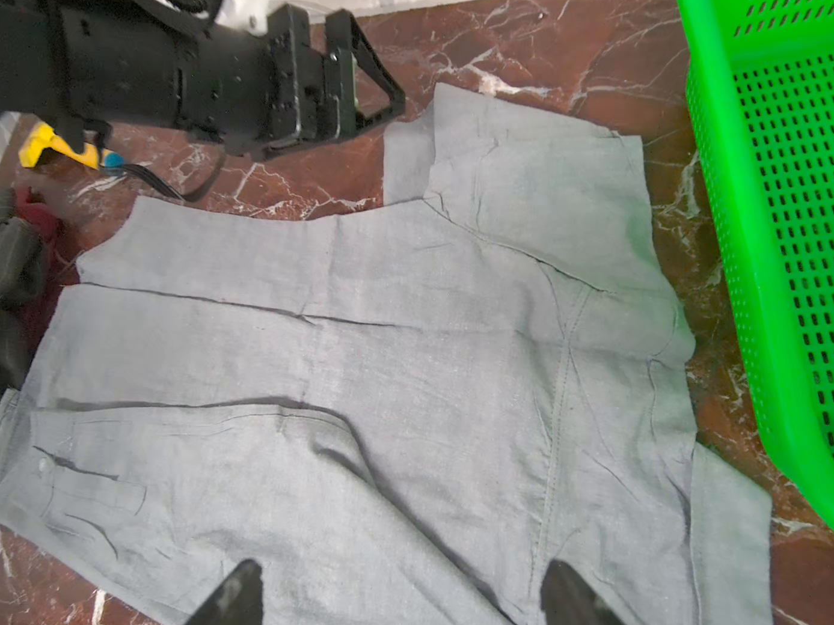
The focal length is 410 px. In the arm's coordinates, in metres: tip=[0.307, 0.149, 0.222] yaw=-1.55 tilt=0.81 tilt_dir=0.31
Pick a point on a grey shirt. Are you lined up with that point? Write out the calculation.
Grey shirt: at (366, 358)
Spot straight below the gripper: (480, 514)
Offset right in the image ≈ -0.086 m
Offset up in the image ≈ 0.113 m
Image right, in the arm's axes = (cos(yaw), sin(yaw)) = (cos(-1.55), sin(-1.55)) = (0.021, -1.000)
Image up, in the arm's axes = (-sin(yaw), cos(yaw)) = (1.000, 0.021)
Move = offset right × image right + offset up × image up = -0.086 × (0.021, -1.000) + 0.113 × (1.000, 0.021) = (0.111, 0.088) m
Target = tip + move = (0.307, 0.149) + (0.111, 0.088) = (0.418, 0.237) m
Distance to move = √(0.111² + 0.088²) = 0.142 m
Lined up (within 0.02 m)? 0.142 ≥ 0.02, so no
